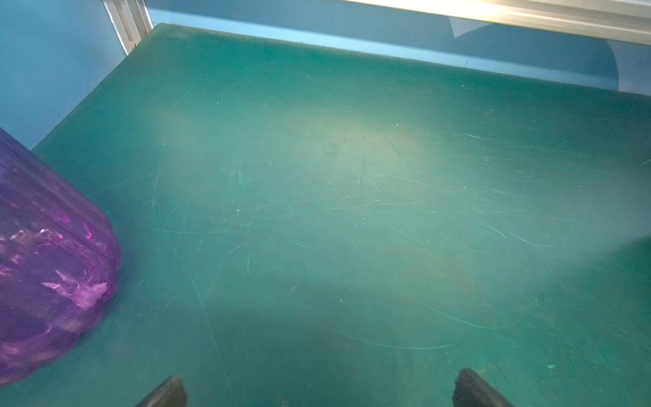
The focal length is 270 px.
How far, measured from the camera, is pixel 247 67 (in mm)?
311

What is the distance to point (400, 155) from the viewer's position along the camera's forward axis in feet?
0.817

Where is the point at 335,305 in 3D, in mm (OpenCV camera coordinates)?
(6, 60, 162)

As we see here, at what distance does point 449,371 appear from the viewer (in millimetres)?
146

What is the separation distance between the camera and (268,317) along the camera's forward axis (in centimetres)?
15.3

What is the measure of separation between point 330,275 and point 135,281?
12.0 cm

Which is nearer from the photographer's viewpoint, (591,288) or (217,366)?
(217,366)

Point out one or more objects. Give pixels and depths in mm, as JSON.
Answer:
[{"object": "blue-purple ribbed vase", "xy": [10, 256], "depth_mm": 109}]

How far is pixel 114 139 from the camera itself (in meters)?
0.228

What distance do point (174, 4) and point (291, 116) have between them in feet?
0.738

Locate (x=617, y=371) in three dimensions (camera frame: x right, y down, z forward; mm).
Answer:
(173, 93, 156)

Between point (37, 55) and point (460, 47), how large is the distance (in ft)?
1.476

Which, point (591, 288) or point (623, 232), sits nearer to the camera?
point (591, 288)

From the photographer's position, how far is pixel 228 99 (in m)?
0.274

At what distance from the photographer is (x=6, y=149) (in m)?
0.110

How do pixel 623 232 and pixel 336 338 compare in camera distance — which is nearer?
pixel 336 338

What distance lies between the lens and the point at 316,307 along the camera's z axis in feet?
0.524

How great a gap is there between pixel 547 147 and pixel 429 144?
12.2 cm
